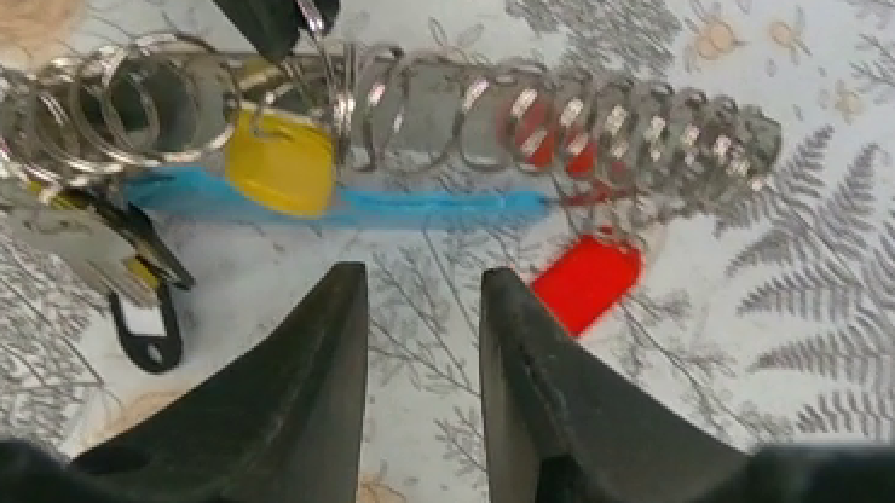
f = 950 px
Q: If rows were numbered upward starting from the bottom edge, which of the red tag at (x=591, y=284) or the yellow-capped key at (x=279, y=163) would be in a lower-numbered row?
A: the red tag
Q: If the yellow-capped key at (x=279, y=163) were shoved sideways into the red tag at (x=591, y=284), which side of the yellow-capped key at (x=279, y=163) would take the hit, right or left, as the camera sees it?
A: right
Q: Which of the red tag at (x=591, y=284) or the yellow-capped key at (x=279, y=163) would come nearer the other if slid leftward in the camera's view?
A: the red tag
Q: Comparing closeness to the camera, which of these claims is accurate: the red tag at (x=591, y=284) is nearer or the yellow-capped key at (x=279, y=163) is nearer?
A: the yellow-capped key is nearer
